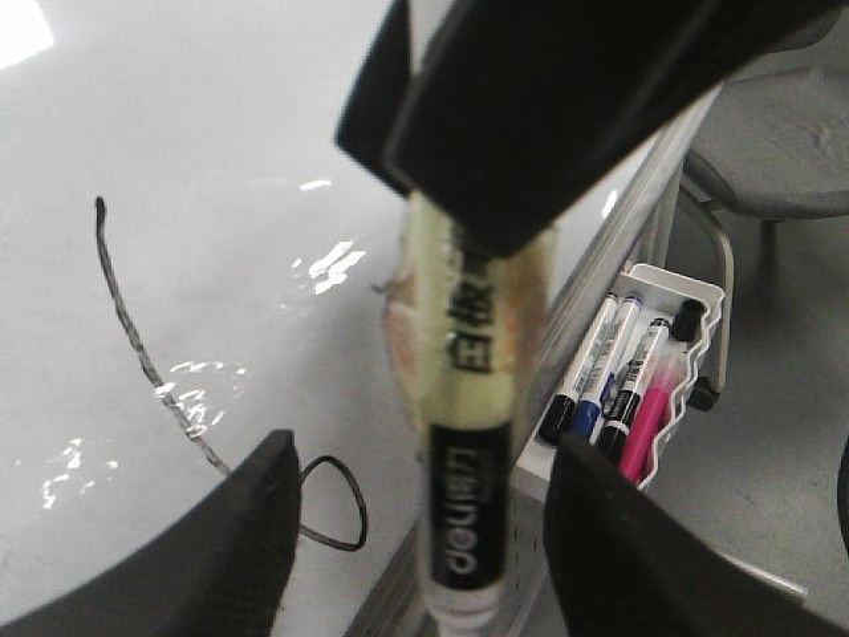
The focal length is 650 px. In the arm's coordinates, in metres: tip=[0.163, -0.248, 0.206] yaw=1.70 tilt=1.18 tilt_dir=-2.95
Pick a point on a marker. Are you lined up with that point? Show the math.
Marker: pixel (468, 438)
Going straight down, the gripper lands at: (423, 478)
Offset right in the image ≈ 0.009 m
Offset up in the image ≈ -0.007 m, ignoring height (the point only appears above the landing spot because of the viewpoint)
Image right, in the arm's axes = (cos(yaw), sin(yaw)) = (cos(1.70), sin(1.70)) = (-0.129, 0.992)
Image up, in the arm's axes = (-sin(yaw), cos(yaw)) = (-0.992, -0.129)
Move = offset right * image right + offset up * image up = 0.009 * (-0.129, 0.992) + (-0.007) * (-0.992, -0.129) = (0.006, 0.010) m
New position = tip + move = (0.163, -0.248) + (0.006, 0.010) = (0.169, -0.238) m
Length of the move = sqrt(0.006^2 + 0.010^2) = 0.012 m
Lined up (within 0.02 m)? 0.012 < 0.02, so yes
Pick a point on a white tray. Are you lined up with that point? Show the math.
White tray: pixel (690, 300)
Going straight down, the gripper lands at: (423, 478)
Offset right in the image ≈ 0.177 m
Offset up in the image ≈ 0.308 m
Image right, in the arm's axes = (cos(yaw), sin(yaw)) = (cos(1.70), sin(1.70)) = (-0.129, 0.992)
Image up, in the arm's axes = (-sin(yaw), cos(yaw)) = (-0.992, -0.129)
Move = offset right * image right + offset up * image up = 0.177 * (-0.129, 0.992) + 0.308 * (-0.992, -0.129) = (-0.328, 0.136) m
New position = tip + move = (0.163, -0.248) + (-0.328, 0.136) = (-0.165, -0.112) m
Length of the move = sqrt((-0.328)^2 + 0.136^2) = 0.355 m
Lined up (within 0.02 m)? 0.355 >= 0.02, so no
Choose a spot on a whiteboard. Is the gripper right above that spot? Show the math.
Whiteboard: pixel (211, 173)
Going straight down, the gripper lands at: (423, 478)
Offset right in the image ≈ -0.065 m
Offset up in the image ≈ 0.109 m
Image right, in the arm's axes = (cos(yaw), sin(yaw)) = (cos(1.70), sin(1.70)) = (-0.129, 0.992)
Image up, in the arm's axes = (-sin(yaw), cos(yaw)) = (-0.992, -0.129)
Move = offset right * image right + offset up * image up = -0.065 * (-0.129, 0.992) + 0.109 * (-0.992, -0.129) = (-0.100, -0.079) m
New position = tip + move = (0.163, -0.248) + (-0.100, -0.079) = (0.063, -0.327) m
Length of the move = sqrt((-0.100)^2 + (-0.079)^2) = 0.127 m
Lined up (within 0.02 m)? 0.127 >= 0.02, so no
